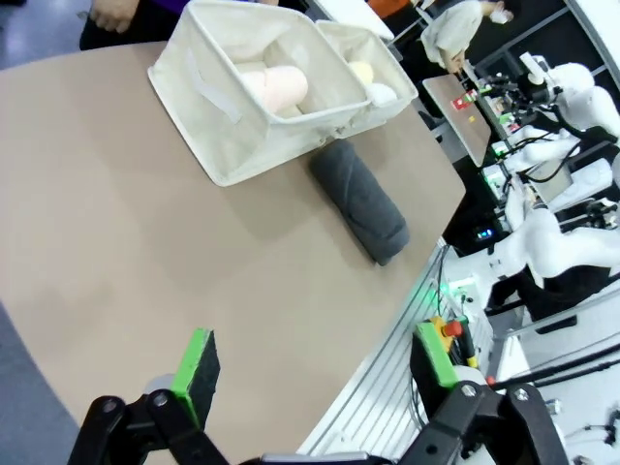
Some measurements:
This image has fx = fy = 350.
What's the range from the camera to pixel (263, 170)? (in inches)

20.1 inches

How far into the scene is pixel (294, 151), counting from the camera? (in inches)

20.8 inches

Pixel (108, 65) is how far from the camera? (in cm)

39.1 centimeters

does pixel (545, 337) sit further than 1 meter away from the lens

yes

